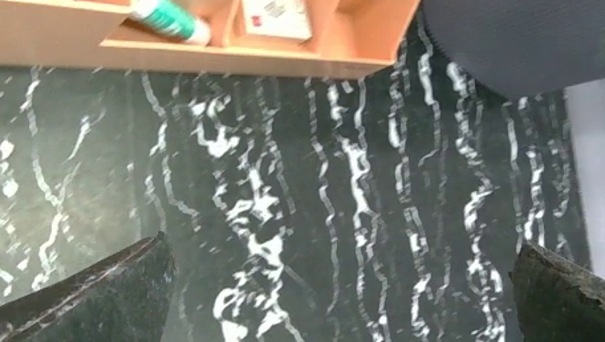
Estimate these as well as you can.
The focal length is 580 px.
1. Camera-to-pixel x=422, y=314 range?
About 50.3 centimetres.
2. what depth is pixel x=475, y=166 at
About 59.3 centimetres.
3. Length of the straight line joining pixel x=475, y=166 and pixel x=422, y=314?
About 17.8 centimetres.
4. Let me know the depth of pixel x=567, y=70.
About 55.2 centimetres.
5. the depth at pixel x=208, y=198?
About 39.9 centimetres.
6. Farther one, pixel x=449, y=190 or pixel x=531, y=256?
Pixel x=449, y=190.
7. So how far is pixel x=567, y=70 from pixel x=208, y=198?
About 38.0 centimetres.
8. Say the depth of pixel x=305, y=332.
About 42.6 centimetres.
